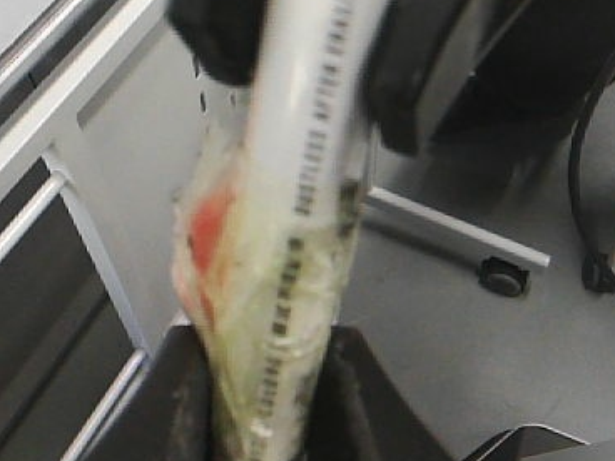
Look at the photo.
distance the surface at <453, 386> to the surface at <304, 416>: 112.8 cm
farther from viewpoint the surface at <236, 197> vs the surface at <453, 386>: the surface at <453, 386>
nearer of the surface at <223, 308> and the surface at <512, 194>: the surface at <223, 308>
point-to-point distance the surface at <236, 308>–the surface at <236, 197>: 1.4 cm
